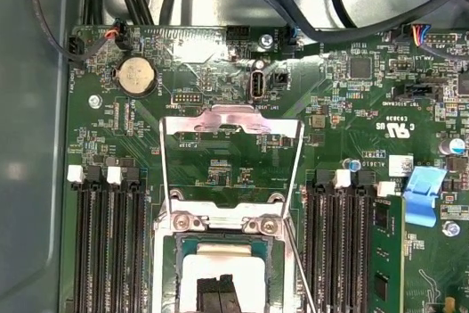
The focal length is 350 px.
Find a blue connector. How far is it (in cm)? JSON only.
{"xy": [425, 180], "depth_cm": 18.2}
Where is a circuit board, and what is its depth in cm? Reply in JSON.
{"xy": [378, 104], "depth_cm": 19.1}
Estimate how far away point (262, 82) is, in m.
0.182
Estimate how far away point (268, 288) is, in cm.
18.7
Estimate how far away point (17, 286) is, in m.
0.158
